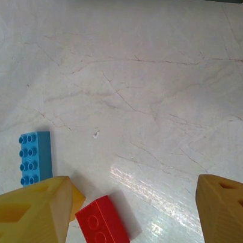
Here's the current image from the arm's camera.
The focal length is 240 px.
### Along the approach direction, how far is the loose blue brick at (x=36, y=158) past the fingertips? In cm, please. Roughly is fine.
15 centimeters

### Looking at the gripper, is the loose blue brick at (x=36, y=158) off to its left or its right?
Left

